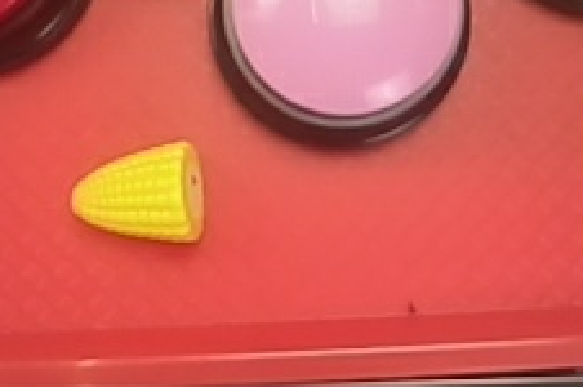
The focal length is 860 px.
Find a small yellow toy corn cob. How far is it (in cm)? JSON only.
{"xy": [145, 192], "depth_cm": 27.1}
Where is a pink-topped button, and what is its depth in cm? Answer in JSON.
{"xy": [346, 11], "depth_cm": 26.9}
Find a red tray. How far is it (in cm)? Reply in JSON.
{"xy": [326, 308], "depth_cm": 29.5}
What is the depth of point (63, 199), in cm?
29.6
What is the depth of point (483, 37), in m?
0.299
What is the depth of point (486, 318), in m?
0.292
